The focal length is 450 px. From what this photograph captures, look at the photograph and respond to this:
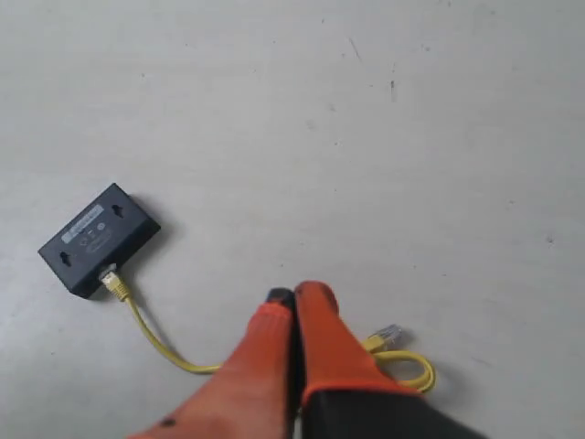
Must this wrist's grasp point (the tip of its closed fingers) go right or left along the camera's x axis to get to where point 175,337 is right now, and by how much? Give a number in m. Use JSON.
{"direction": "left", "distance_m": 0.091}

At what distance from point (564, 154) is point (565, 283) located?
0.343ft

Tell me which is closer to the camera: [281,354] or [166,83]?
[281,354]

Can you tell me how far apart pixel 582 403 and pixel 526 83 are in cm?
25.1

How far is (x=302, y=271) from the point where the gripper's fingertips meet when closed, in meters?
0.236

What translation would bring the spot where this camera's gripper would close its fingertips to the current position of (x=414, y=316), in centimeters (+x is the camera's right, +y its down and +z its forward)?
(8.7, 5.0, 20.6)

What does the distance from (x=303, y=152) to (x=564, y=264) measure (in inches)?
8.59

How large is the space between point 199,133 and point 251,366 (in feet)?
1.215

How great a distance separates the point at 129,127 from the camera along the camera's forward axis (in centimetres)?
44.6

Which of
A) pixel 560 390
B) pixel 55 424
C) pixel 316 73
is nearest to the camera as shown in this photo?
pixel 560 390

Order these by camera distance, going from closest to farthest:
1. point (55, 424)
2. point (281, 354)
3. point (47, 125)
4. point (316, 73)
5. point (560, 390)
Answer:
point (281, 354) < point (560, 390) < point (55, 424) < point (316, 73) < point (47, 125)

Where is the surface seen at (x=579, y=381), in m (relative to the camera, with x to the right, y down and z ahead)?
(0.186, 0.117, 0.293)

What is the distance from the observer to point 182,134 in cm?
43.1

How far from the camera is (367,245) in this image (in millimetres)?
355

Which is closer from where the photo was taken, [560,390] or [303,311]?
[303,311]

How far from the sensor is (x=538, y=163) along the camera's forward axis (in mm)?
358

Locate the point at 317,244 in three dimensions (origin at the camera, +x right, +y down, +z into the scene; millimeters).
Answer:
(21, 35, 362)

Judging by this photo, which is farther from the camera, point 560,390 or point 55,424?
point 55,424

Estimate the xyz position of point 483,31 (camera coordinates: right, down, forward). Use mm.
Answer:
(177, -156, 419)

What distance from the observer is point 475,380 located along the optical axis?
304mm

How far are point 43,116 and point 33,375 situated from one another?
258 millimetres

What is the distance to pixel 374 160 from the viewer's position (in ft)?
1.262

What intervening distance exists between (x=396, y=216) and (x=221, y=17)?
0.291m

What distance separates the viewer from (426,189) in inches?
14.39

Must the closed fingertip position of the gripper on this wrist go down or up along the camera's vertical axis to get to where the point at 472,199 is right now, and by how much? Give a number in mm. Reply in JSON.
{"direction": "up", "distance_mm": 35}

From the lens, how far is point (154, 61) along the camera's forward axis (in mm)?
477

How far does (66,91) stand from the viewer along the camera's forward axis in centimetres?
48.1
